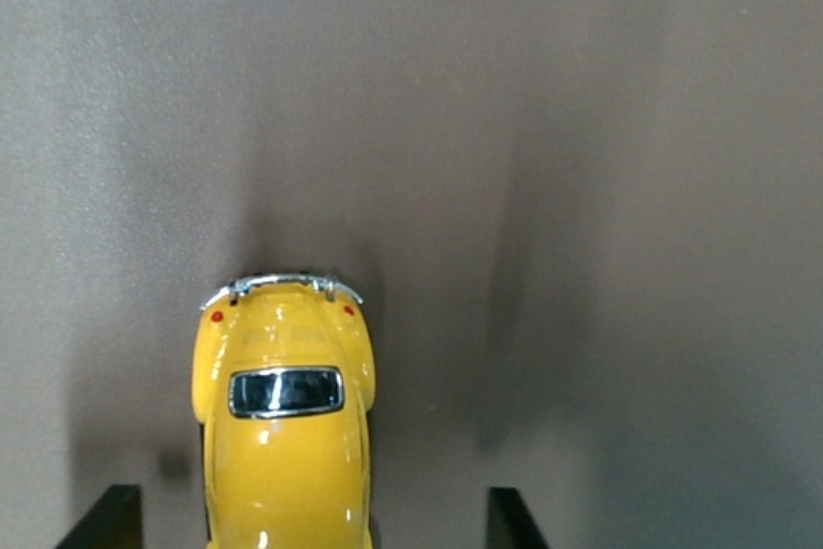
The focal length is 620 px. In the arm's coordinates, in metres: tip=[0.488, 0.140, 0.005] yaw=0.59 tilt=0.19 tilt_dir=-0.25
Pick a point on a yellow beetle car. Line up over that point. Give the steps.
Yellow beetle car: at (288, 473)
Going straight down, the gripper lands at: (316, 504)
Offset right in the image ≈ -0.007 m
Offset up in the image ≈ 0.025 m
Image right, in the arm's axes = (cos(yaw), sin(yaw)) = (cos(0.59), sin(0.59)) = (0.831, 0.556)
Image up, in the arm's axes = (-sin(yaw), cos(yaw)) = (-0.556, 0.831)
Move = offset right × image right + offset up × image up = -0.007 × (0.831, 0.556) + 0.025 × (-0.556, 0.831) = (-0.020, 0.017) m
Goal = tip + move = (0.488, 0.140) + (-0.020, 0.017) = (0.468, 0.157) m
Length of the move = √((-0.020)² + 0.017²) = 0.026 m
Lined up already (within 0.02 m)? 0.026 ≥ 0.02, so no
